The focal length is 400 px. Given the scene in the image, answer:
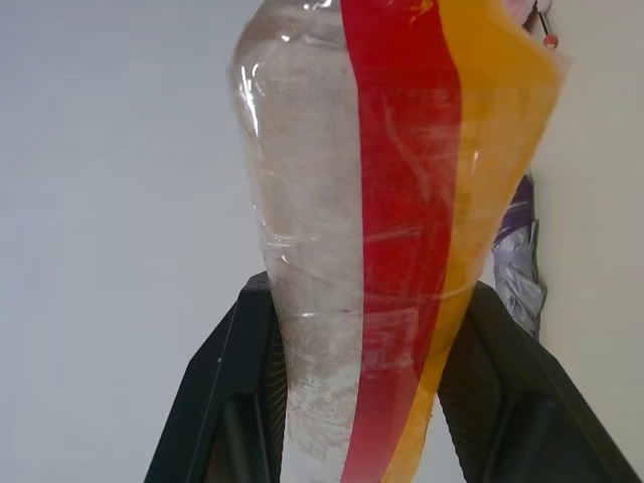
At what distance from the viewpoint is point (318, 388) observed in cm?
7.9

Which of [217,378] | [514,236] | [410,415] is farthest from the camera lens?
[514,236]

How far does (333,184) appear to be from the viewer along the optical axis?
62 millimetres

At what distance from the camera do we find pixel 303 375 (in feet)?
0.255

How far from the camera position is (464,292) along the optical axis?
0.067m

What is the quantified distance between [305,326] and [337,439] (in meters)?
0.032

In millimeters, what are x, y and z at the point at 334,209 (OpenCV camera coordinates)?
(2, -5, 63)

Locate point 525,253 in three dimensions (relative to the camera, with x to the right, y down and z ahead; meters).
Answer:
(0.232, 0.011, 0.455)

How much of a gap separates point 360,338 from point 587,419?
3.7cm

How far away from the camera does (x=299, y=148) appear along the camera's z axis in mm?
62

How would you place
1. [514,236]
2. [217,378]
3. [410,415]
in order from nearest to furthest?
[217,378], [410,415], [514,236]

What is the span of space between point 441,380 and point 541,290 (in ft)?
1.352

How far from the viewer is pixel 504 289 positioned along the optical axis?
459mm

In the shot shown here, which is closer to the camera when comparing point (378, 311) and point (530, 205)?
point (378, 311)

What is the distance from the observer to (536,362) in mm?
63

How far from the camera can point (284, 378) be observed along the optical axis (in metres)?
0.076

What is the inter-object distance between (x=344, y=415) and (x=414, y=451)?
2.3cm

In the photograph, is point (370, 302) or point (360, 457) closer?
point (370, 302)

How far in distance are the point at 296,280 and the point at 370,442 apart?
43mm

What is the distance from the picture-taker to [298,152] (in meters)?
0.062

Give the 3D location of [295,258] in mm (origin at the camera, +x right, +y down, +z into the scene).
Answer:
(-5, 2, 67)

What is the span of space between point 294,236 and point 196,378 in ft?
0.089

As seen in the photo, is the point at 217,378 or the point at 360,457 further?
the point at 360,457
